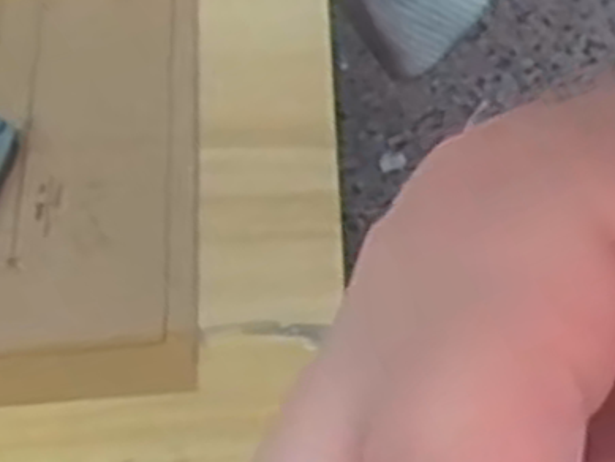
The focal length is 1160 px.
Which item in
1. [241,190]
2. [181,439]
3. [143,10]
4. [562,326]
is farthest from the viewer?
[143,10]

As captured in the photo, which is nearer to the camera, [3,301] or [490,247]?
[490,247]

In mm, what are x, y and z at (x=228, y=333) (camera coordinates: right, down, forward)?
(-21, 27, 311)

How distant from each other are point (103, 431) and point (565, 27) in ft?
3.888

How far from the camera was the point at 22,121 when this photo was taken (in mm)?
362

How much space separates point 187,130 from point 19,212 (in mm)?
56

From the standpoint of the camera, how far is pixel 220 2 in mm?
393

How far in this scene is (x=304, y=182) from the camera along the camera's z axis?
1.113 feet

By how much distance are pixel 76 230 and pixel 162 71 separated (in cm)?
6.4

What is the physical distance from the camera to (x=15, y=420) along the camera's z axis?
30.0 cm

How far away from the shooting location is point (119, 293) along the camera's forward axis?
0.320 metres

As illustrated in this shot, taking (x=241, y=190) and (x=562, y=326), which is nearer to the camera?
(x=562, y=326)

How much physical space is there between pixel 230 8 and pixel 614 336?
292 mm

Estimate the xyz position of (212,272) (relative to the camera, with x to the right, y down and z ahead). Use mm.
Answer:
(-27, 12, 325)

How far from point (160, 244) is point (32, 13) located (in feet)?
0.371

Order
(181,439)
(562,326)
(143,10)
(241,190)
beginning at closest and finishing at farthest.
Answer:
(562,326)
(181,439)
(241,190)
(143,10)

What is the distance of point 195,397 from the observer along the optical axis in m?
0.300

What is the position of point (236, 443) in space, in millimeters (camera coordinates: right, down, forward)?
(-18, 53, 290)

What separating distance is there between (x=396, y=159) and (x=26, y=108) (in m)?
0.916

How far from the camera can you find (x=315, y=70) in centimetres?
36.4

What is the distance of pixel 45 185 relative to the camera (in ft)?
1.129

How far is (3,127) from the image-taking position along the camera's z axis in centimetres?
35.0
